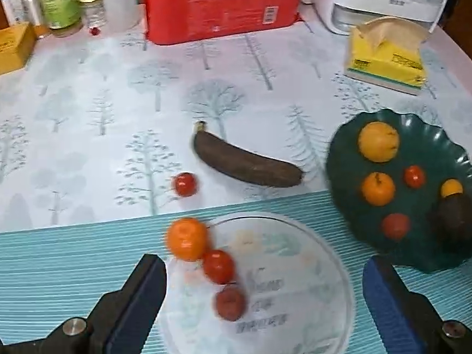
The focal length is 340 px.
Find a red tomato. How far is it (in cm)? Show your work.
Location: (230, 303)
Edge pixels: (219, 291), (242, 315)
Size in the image = √((242 − 219)² + (315 − 291)²) = 33 px
Physical size ≈ 3.0 cm
Distance = focal length × physical size ÷ size in the image = 340 × 3.0 ÷ 33 = 30.9 cm
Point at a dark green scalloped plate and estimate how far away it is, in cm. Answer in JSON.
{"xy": [427, 145], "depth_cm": 43.6}
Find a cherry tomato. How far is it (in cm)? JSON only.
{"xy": [218, 263], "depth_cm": 30.7}
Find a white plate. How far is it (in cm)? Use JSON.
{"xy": [290, 337], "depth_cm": 29.7}
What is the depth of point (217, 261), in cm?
30.8
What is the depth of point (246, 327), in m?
0.300
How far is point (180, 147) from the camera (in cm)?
41.0
